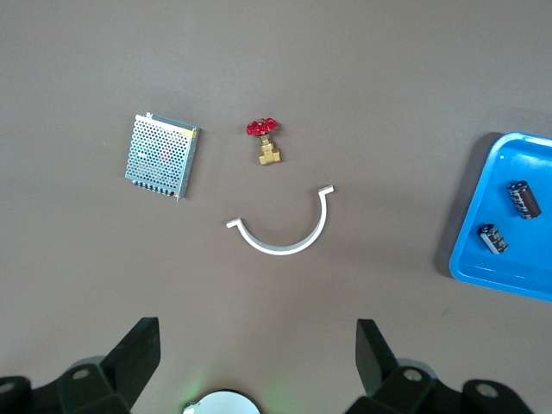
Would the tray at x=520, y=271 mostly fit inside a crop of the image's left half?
No
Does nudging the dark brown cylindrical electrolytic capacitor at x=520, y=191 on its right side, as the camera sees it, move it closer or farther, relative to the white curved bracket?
Closer
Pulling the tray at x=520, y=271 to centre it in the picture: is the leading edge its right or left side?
Left
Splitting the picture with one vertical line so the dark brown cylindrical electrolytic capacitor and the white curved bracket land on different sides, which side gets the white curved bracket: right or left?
Left
